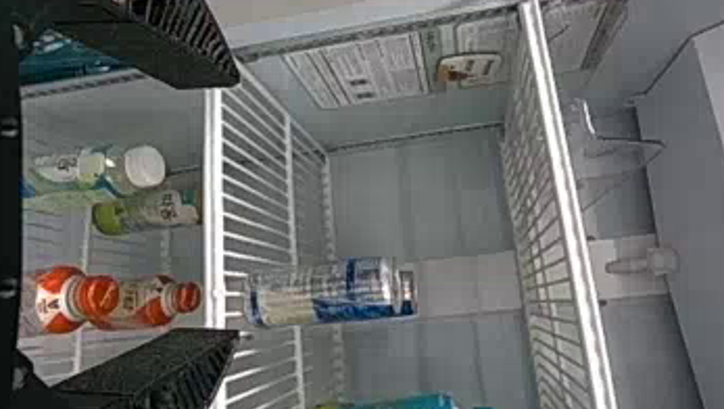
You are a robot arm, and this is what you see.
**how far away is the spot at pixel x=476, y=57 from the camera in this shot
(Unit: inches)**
Its depth is about 18.9in.

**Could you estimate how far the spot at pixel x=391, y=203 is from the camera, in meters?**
Close to 0.712m.

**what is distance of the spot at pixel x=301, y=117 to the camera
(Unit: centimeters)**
Depth: 61.1cm.

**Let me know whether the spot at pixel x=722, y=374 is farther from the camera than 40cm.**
Yep.

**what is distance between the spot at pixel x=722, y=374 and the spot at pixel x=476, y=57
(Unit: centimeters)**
Approximately 45.5cm.

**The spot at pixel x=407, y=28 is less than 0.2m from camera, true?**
Nope.

